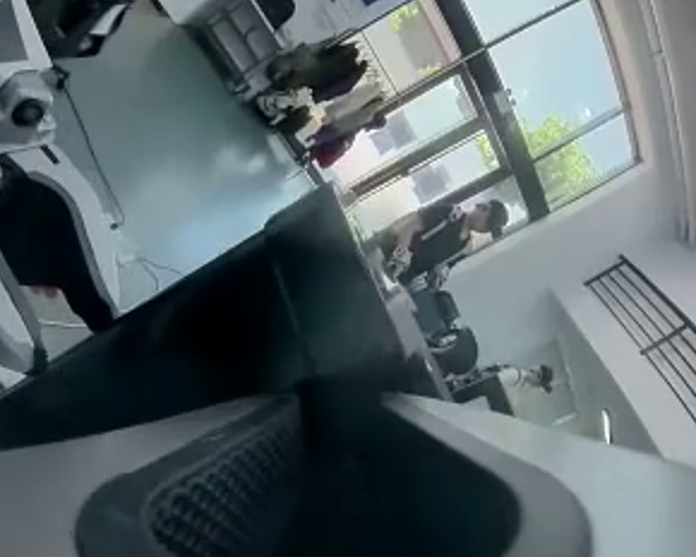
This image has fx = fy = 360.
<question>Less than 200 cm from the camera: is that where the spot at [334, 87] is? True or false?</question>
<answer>false</answer>
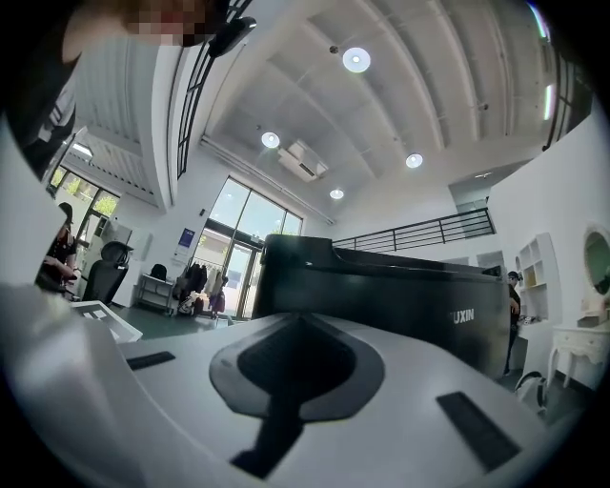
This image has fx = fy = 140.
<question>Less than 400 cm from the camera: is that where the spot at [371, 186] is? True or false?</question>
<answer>false</answer>
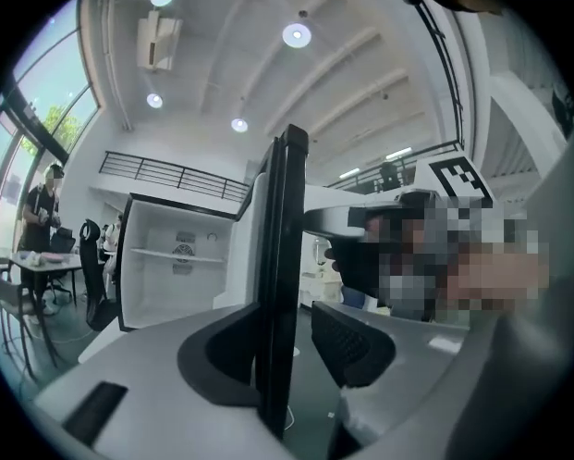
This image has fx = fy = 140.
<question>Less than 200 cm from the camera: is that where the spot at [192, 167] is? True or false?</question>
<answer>false</answer>
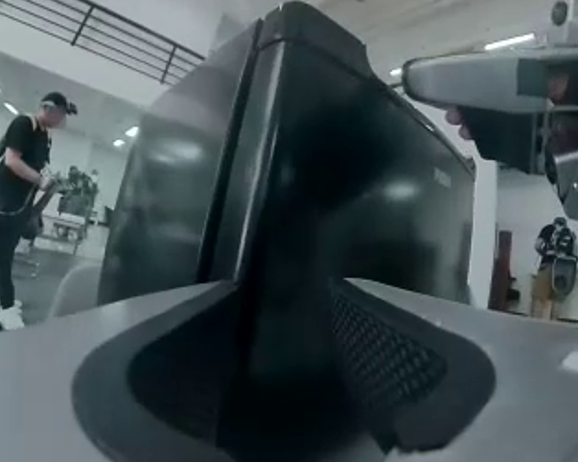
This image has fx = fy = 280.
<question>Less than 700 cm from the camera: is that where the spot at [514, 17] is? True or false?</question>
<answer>true</answer>
